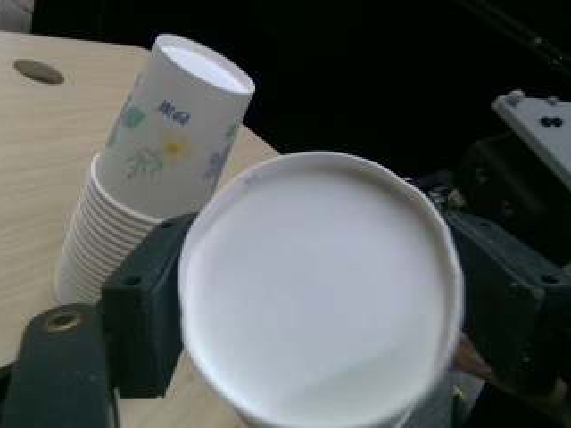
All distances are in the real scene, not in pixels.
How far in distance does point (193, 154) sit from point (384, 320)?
143mm

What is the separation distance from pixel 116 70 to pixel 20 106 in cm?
19.3

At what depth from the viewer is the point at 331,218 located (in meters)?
0.086

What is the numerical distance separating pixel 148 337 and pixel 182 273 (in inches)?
0.55

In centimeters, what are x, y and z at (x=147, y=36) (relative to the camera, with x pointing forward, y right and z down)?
(128.4, -46.1, -59.2)

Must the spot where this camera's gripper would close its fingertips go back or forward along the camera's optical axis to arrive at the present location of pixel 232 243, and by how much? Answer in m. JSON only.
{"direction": "back", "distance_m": 0.031}

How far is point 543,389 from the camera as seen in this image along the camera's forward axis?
0.071 meters

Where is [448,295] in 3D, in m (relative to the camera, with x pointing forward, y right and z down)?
(0.073, 0.031, 0.015)

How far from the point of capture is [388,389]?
0.220 feet

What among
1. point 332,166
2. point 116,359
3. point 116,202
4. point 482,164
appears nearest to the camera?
point 116,359

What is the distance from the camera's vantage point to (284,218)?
3.40 inches

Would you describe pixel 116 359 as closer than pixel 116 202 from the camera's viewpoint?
Yes

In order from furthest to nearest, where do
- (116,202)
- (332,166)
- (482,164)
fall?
(116,202)
(482,164)
(332,166)

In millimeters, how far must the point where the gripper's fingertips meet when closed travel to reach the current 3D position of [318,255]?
32

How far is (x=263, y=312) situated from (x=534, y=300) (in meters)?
0.048

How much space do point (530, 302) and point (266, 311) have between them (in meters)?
0.047

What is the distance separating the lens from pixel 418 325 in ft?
0.233

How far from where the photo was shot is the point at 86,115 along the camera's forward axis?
16.65 inches

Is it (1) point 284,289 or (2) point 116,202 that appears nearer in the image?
(1) point 284,289

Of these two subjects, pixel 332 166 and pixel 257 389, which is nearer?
pixel 257 389

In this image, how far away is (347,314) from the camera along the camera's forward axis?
0.074 meters

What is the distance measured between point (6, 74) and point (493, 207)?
0.472 m

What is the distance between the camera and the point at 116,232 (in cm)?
20.7

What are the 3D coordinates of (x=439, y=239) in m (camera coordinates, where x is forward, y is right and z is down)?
(0.082, 0.033, 0.006)

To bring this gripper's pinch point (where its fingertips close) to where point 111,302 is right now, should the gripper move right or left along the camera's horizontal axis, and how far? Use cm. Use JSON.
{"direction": "left", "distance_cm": 3.9}

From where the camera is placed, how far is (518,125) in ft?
0.470

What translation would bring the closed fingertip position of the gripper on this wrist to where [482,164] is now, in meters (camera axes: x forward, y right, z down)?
(0.044, 0.071, -0.028)
